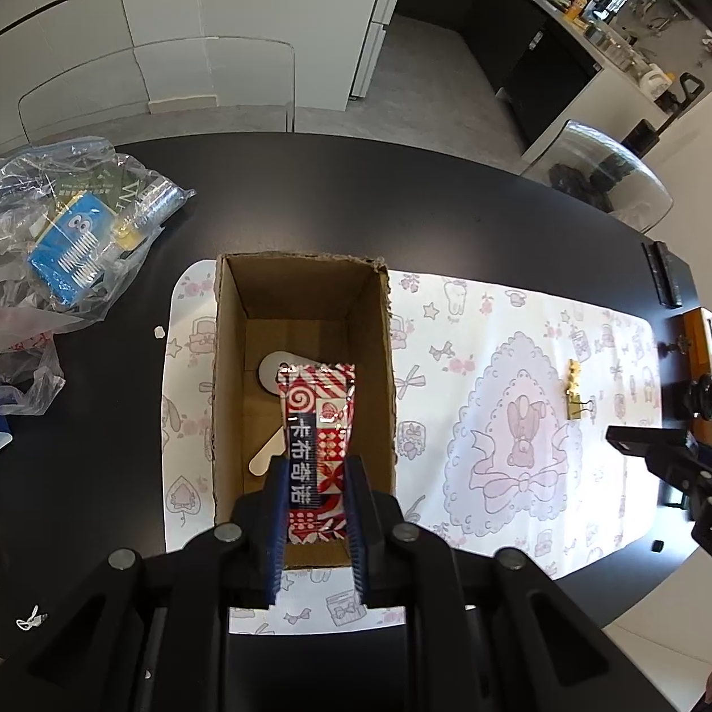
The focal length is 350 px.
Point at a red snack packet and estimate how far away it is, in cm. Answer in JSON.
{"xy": [319, 432], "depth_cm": 12.1}
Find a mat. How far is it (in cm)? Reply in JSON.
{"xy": [507, 352], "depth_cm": 36.9}
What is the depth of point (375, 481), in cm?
21.4
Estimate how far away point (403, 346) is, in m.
0.354
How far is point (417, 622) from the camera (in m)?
0.050
